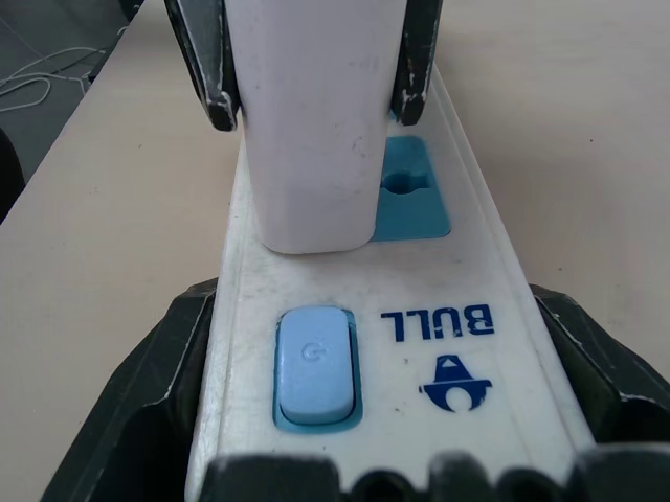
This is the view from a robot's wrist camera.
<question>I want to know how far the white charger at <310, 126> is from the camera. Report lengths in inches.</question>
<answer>2.5</answer>
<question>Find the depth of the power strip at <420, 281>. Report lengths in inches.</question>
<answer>3.0</answer>
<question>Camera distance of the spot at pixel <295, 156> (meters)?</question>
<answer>0.067</answer>
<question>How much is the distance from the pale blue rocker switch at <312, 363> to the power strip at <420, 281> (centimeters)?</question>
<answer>2.5</answer>
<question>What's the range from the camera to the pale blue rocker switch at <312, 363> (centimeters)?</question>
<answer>6.5</answer>
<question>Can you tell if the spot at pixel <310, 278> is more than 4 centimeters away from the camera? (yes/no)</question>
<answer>Yes</answer>
